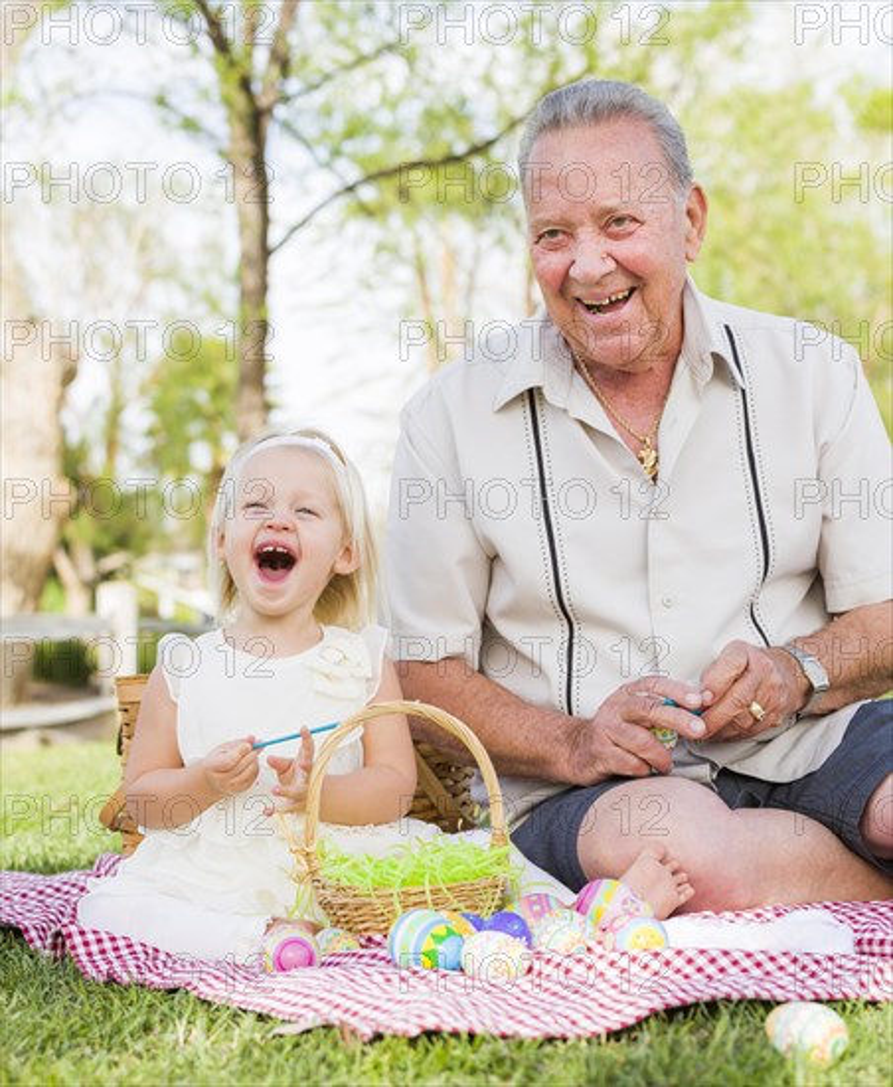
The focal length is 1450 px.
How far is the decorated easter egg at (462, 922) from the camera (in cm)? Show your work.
Endpoints: (445, 918), (483, 924)
Physical size ≈ 6.8 cm
Size in the image = √((483 − 445)² + (924 − 918)²) = 38 px
Distance from the camera = focal length × physical size / size in the image = 1450 × 6.8 / 38 = 259.5 cm
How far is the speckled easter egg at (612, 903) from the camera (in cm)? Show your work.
Endpoints: (573, 905), (652, 915)
Physical size ≈ 14.6 cm
Size in the image = √((652 − 573)² + (915 − 905)²) = 80 px
Distance from the camera = focal length × physical size / size in the image = 1450 × 14.6 / 80 = 264.6 cm
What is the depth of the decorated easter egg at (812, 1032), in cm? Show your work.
Endpoints: (765, 1032), (848, 1032)
Physical size ≈ 11.9 cm
Size in the image = 848 − 765 = 83 px
Distance from the camera = focal length × physical size / size in the image = 1450 × 11.9 / 83 = 207.9 cm
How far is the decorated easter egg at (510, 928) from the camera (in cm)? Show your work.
Endpoints: (484, 923), (532, 942)
Physical size ≈ 9.3 cm
Size in the image = √((532 − 484)² + (942 − 923)²) = 52 px
Distance from the camera = focal length × physical size / size in the image = 1450 × 9.3 / 52 = 259.3 cm
